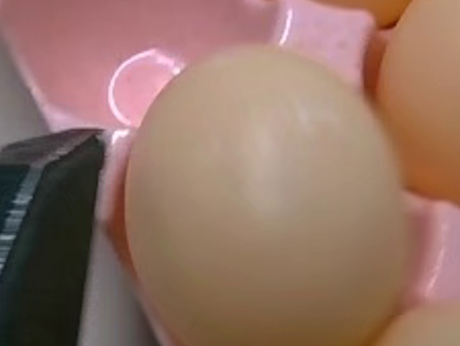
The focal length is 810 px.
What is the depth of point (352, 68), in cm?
13.6
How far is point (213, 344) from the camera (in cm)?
10.3
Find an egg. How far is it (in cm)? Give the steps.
Position in the image: (262, 209)
Edges: (132, 255), (398, 175)
Apparent size = sqrt((398 - 132)**2 + (255 - 175)**2) = 278 px
Actual size ~ 3.7 cm
Distance from the camera = focal length * actual size / apparent size = 810 * 3.7 / 278 = 10.8 cm
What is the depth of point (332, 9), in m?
0.143
